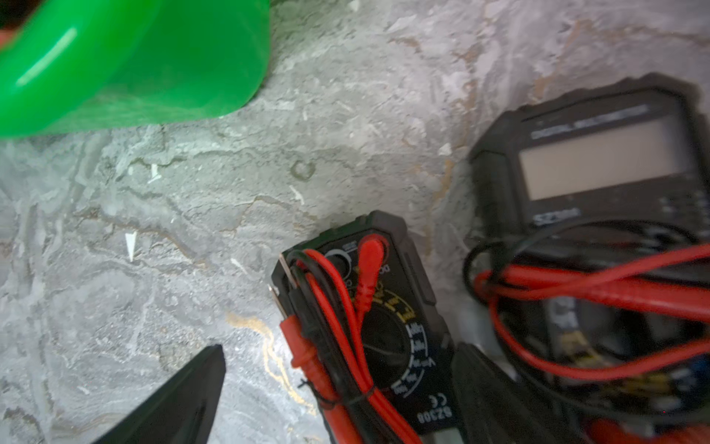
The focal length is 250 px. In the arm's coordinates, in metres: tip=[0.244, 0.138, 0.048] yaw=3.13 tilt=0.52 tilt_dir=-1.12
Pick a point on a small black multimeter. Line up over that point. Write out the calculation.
Small black multimeter: at (388, 358)
Spot straight below the gripper: (342, 360)
Gap right in the image ≈ 0.017 m
Gap up in the image ≈ -0.001 m
Image right, in the arm's axes = (cos(yaw), sin(yaw)) = (cos(3.13), sin(3.13)) = (-1.000, 0.012)
Image up, in the arm's axes = (-sin(yaw), cos(yaw)) = (-0.012, -1.000)
Move = gap right · image right + gap up · image up = 0.017 · (-1.000, 0.012) + (-0.001) · (-0.012, -1.000) = (-0.017, 0.001) m
New position = tip + move = (0.244, 0.138) + (-0.017, 0.001) = (0.227, 0.139) m
Distance to move = √((-0.017)² + 0.001²) = 0.017 m
Lined up to begin with (within 0.02 m)? 0.017 < 0.02, so yes
